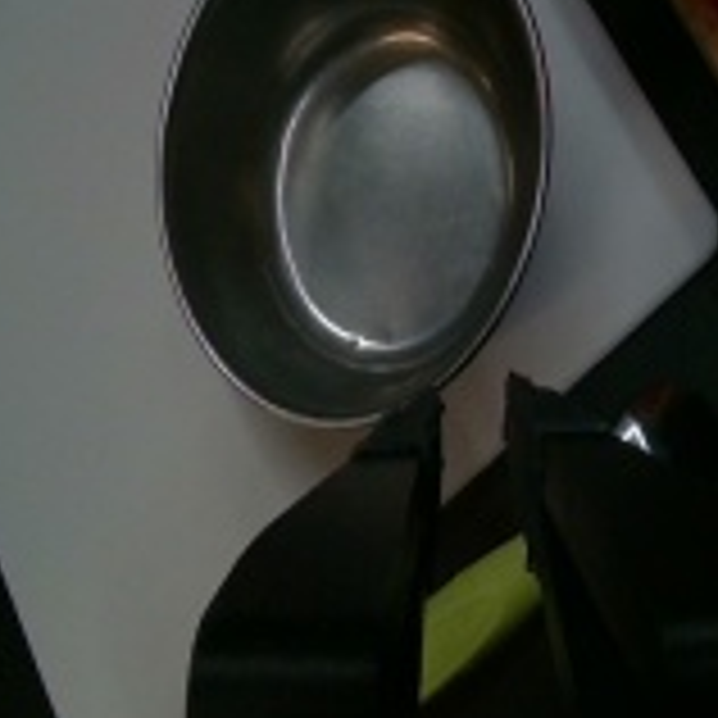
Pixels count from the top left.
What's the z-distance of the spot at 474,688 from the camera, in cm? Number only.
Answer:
22.3
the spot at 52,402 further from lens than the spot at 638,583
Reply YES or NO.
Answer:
YES
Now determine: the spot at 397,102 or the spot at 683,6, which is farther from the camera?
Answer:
spot at 397,102
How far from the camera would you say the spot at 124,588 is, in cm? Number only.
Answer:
26.9
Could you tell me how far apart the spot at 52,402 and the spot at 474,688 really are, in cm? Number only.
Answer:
17.8
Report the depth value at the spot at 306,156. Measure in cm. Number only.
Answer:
24.3
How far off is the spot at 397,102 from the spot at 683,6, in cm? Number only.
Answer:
9.4
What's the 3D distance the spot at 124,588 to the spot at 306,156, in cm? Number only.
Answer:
13.4
